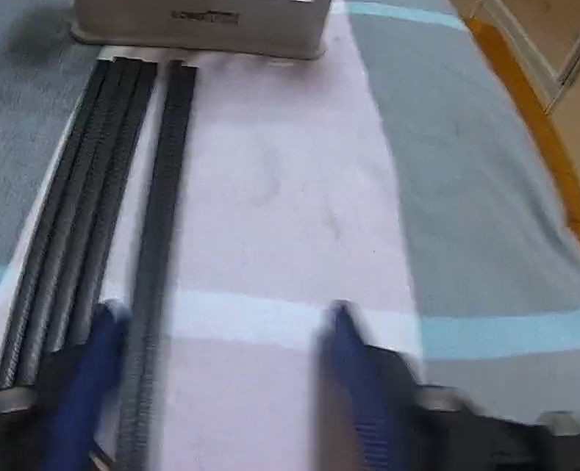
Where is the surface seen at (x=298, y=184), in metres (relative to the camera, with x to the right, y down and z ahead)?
(0.003, -0.018, 0.164)

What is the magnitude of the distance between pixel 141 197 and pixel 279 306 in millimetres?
60

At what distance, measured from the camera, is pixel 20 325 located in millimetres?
112

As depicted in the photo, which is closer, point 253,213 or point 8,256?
point 8,256

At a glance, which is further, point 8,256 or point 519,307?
point 519,307

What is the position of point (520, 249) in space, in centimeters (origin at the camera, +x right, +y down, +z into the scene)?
(9.0, 0.7, 16.0)

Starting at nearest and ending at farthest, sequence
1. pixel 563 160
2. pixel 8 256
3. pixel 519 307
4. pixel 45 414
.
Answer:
1. pixel 45 414
2. pixel 8 256
3. pixel 519 307
4. pixel 563 160

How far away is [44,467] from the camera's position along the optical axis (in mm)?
62

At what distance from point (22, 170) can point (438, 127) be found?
0.18m

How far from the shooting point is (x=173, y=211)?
0.483 ft

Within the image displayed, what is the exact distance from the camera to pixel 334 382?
0.12 meters

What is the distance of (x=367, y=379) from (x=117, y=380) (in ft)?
0.21

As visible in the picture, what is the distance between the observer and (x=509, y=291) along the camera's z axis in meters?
0.15

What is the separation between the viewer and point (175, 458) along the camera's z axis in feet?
0.34

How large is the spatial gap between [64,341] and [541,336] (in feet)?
0.50

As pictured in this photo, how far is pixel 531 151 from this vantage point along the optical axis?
0.652ft

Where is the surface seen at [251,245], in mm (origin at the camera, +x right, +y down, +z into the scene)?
(-12, 3, 145)

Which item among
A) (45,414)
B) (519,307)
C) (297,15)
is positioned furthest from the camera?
(297,15)

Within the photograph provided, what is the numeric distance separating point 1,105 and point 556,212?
248mm

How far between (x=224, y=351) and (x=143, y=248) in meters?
0.04

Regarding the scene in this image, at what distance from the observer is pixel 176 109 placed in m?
0.17

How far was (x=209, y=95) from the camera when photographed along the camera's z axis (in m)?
0.19
